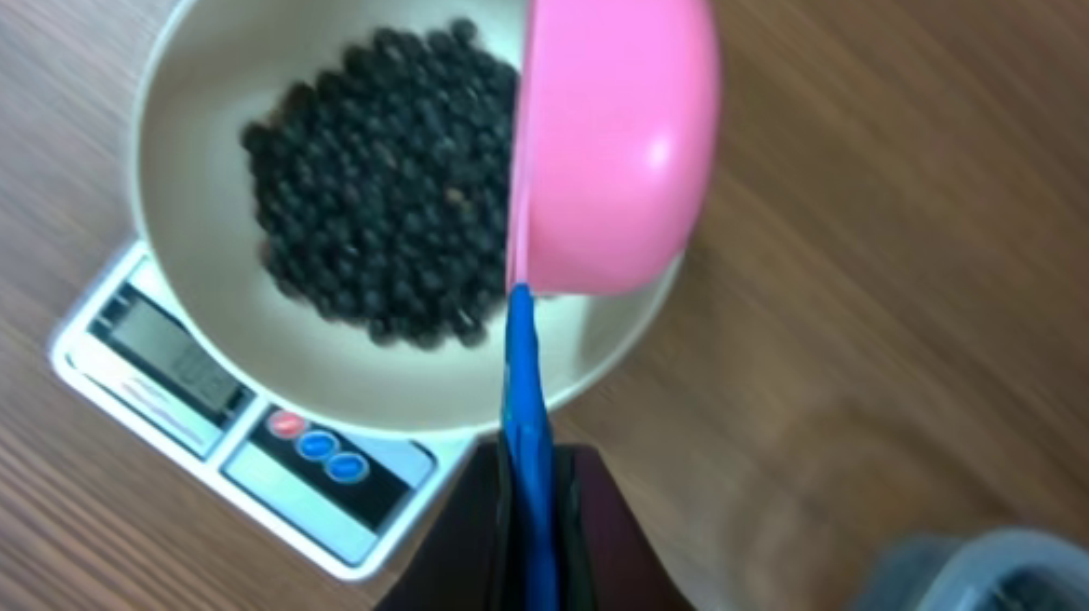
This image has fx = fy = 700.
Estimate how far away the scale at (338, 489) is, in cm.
27.3
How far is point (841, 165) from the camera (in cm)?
34.7
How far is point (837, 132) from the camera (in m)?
0.348
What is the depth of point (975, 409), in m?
0.346
